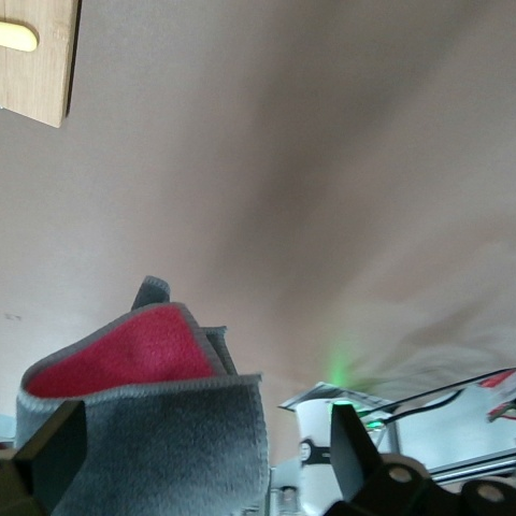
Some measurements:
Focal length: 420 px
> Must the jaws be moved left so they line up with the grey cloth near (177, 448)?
Yes.
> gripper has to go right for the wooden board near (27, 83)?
No.
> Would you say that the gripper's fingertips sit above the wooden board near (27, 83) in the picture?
No.
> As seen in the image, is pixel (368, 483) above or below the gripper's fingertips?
Below.
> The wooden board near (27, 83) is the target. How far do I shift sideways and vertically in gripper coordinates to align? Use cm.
Left: 19.6cm, up: 20.5cm.
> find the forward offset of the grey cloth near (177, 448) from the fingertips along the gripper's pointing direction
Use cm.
0.6cm.
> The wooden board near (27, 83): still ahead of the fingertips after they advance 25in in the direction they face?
No.
